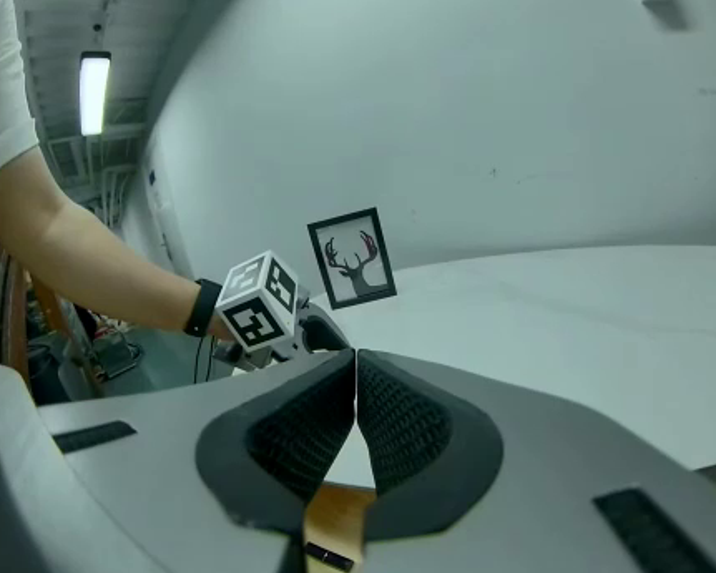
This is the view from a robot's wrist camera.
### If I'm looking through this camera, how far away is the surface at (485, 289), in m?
0.477 m

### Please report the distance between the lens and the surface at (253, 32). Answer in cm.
70.6 cm

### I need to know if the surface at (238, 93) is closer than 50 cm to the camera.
nope

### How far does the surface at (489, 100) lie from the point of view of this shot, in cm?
45.4 cm

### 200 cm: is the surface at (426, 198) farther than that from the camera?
nope

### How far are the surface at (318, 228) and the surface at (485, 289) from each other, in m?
0.369 m

